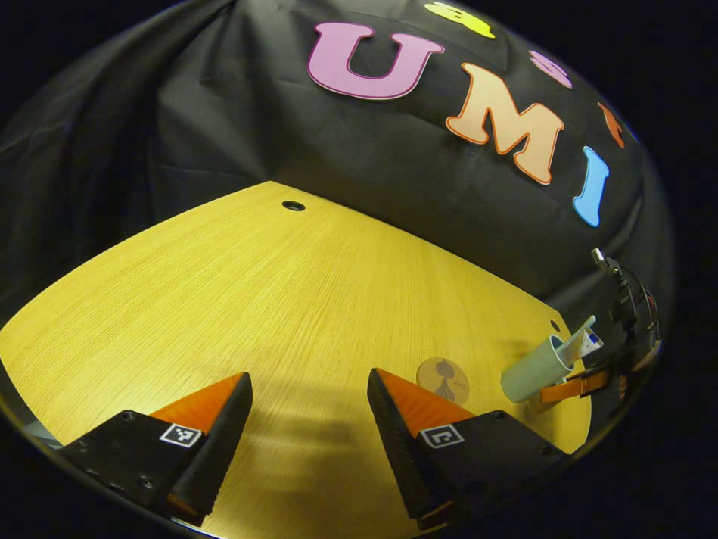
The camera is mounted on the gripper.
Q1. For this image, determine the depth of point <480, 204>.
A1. approximately 572 mm

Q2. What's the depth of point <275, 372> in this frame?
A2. approximately 164 mm

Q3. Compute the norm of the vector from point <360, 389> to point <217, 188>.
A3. approximately 645 mm

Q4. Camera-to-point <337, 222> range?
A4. approximately 490 mm

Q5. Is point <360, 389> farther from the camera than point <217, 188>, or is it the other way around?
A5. point <217, 188>

